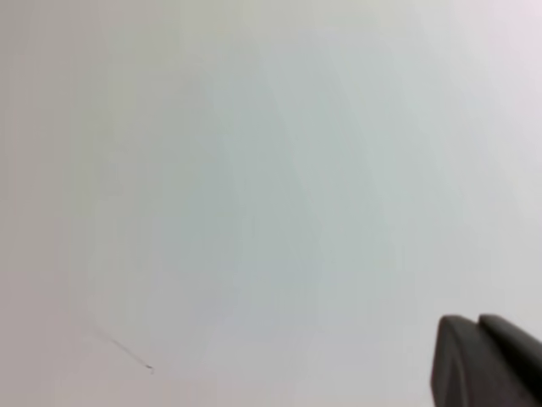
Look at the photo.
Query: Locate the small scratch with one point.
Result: (150,367)
